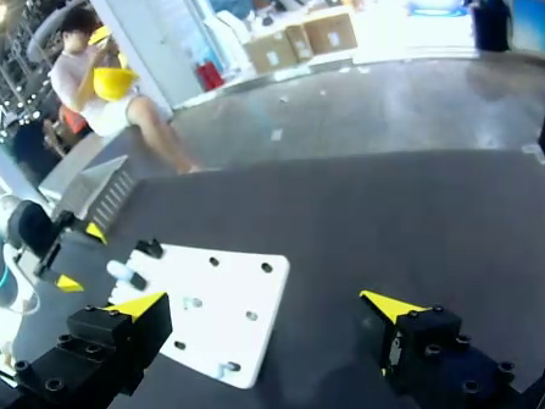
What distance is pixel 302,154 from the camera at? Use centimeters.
168.3 centimeters
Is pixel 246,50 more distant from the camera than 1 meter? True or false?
true
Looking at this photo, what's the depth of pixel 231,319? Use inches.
10.7 inches
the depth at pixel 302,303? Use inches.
10.2 inches
